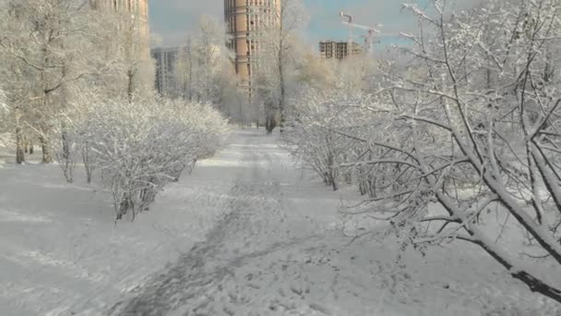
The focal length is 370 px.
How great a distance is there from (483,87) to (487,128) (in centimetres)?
79

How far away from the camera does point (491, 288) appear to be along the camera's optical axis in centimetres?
422

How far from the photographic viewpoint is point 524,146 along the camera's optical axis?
11.8 feet

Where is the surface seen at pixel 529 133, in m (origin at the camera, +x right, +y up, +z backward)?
(2.27, 0.22, -3.37)

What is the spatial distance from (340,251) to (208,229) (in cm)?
259

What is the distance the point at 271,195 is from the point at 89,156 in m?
4.84

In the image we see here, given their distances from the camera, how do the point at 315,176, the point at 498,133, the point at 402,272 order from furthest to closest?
the point at 315,176, the point at 402,272, the point at 498,133

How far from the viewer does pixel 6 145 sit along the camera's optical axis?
11.0m

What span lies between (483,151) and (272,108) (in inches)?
1213

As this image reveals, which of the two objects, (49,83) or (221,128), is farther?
(221,128)

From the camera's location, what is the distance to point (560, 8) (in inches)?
126

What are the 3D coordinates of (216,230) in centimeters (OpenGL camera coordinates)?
(-117, -132, -672)

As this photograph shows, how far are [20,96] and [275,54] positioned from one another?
57.9 feet

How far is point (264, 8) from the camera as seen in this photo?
1153 inches

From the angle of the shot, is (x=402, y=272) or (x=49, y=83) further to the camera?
(x=49, y=83)

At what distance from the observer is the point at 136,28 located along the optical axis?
24.5 meters

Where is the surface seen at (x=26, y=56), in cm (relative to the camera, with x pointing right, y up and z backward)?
(-925, 368, -1341)

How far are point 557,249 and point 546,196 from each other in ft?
11.2

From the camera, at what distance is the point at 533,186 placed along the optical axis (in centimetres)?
352

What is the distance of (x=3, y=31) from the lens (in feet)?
40.0

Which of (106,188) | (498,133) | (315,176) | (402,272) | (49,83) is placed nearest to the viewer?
(498,133)

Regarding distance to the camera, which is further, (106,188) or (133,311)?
(106,188)

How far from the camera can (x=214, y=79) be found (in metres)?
36.6
